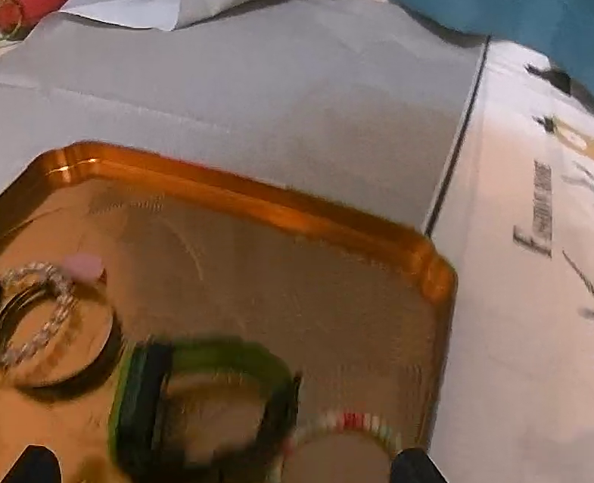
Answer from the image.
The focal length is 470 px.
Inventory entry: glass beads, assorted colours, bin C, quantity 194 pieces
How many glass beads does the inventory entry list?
The entry lists 194 pieces.
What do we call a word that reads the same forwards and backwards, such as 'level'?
It is called a palindrome.
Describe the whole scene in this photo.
A shiny copper-coloured tray holds several ring-shaped items, including a green band with a dark section and a beaded loop. It rests on a grey and white printed surface, with blue fabric at the upper right and something red at the upper left. Two dark gripper tips show at the bottom edge, and the picture is somewhat blurry.
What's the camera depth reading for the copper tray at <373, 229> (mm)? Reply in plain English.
Around 248 millimetres.
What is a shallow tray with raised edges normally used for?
It is normally used for holding or carrying small items together.
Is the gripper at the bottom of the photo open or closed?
The gripper is open, with its two dark tips spread well apart.
